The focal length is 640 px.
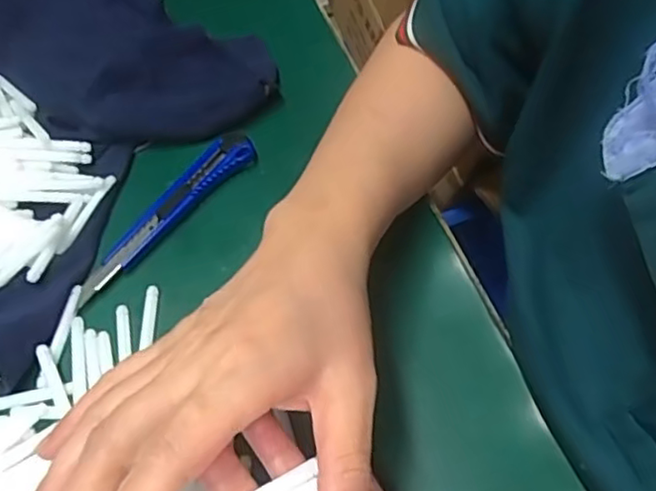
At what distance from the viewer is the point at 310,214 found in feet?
0.91

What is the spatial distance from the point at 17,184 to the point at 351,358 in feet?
0.81

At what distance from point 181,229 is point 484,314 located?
0.574ft

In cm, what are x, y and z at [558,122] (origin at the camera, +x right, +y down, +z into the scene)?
(9.0, -4.8, 24.7)

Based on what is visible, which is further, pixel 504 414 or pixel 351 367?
pixel 504 414

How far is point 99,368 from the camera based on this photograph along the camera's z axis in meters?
0.33

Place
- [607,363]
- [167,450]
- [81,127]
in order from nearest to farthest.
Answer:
[167,450], [607,363], [81,127]

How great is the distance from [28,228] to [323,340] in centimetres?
21.7

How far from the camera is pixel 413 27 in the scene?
1.150 feet

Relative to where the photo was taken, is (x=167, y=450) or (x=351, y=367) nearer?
(x=167, y=450)

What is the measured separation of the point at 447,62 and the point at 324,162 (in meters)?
0.10

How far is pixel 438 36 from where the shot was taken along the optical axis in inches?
13.54

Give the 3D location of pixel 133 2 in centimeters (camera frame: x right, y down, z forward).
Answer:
(-13.2, -16.6, 44.2)

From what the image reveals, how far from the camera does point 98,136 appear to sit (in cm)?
39.8

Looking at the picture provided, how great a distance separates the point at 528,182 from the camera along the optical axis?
274 mm

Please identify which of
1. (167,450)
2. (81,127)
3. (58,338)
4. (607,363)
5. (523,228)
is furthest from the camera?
(81,127)

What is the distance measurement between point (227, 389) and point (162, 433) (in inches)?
0.94

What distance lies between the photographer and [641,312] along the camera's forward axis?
239mm

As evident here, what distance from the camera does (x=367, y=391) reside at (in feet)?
0.78

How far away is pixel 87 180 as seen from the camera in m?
0.39

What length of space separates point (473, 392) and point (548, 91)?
14.7cm

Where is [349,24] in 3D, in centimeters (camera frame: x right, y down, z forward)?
(2.4, -24.4, 70.7)

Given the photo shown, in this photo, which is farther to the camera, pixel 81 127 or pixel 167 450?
pixel 81 127
